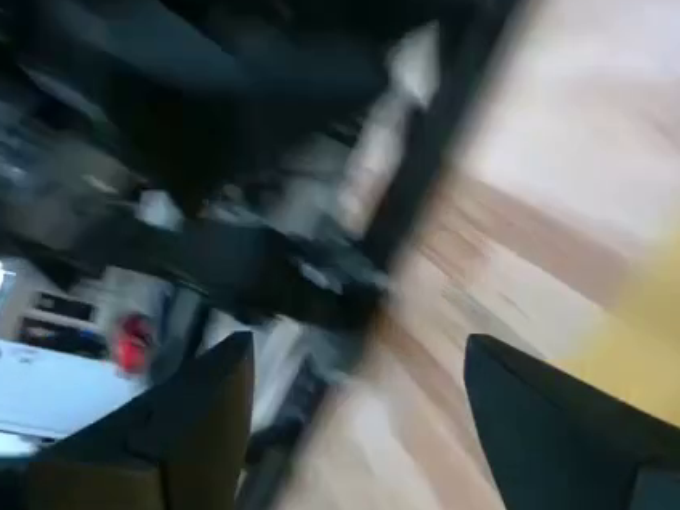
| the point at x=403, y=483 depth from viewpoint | 40 centimeters |
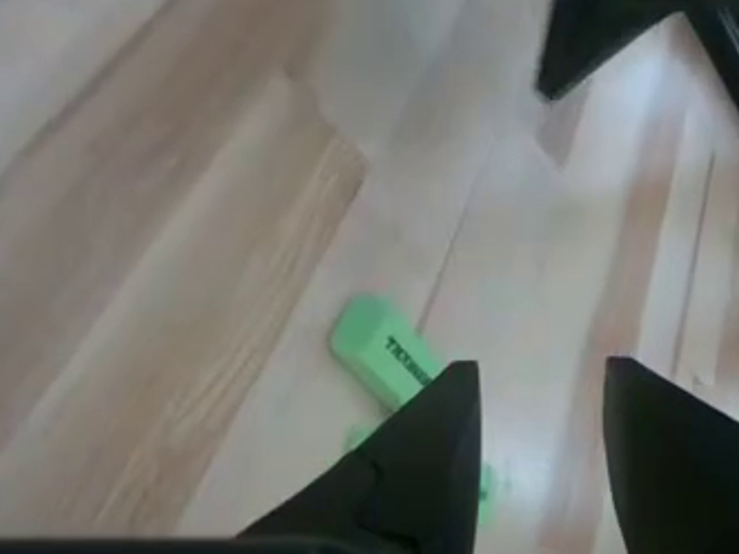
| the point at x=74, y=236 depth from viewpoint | 18 centimeters |
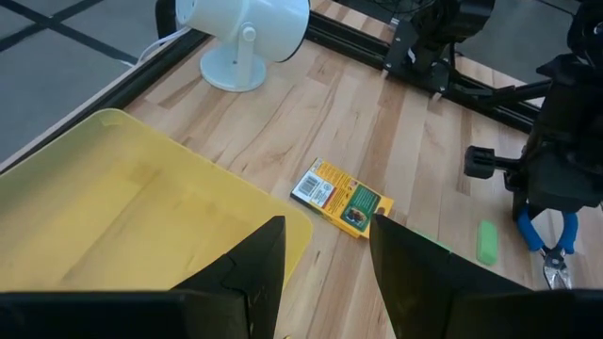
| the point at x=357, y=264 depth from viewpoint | 36 centimeters |
